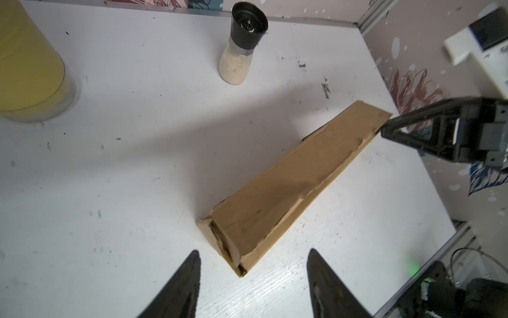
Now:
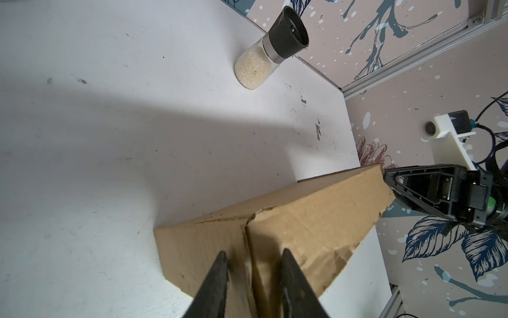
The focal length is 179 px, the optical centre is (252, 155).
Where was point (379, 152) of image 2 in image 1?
[418, 81]
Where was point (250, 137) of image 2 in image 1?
[248, 126]
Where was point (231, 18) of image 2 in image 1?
[207, 24]
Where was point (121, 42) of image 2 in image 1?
[131, 99]
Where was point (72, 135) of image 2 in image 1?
[124, 174]
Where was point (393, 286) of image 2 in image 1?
[460, 223]
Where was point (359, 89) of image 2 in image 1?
[380, 13]
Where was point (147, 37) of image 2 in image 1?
[146, 85]
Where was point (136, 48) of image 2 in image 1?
[141, 98]
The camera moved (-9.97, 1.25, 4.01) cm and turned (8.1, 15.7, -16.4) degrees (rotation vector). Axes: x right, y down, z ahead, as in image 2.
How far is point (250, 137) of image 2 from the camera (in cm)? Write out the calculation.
In image 1: (248, 126)
Lens distortion: small
Without the rotation = (248, 126) rotated by (-8.1, -15.7, 16.4) degrees = (203, 144)
Disparity in x = 203 - 250 = -47 px
Pixels from centre = 203 - 252 = -49 px
Depth = (focal length × move right - pixels from centre × move ahead) / disparity = (179 × (-9.97) - (-49) × 4.01) / (-47) = (-1784.63 - (-196.49)) / (-47) = -1588.14 / (-47) = 33.8 cm
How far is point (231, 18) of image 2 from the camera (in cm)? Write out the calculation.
In image 1: (207, 24)
Lens distortion: small, but non-square pixels can throw off triangulation
Estimated depth ≈ 38.5 cm
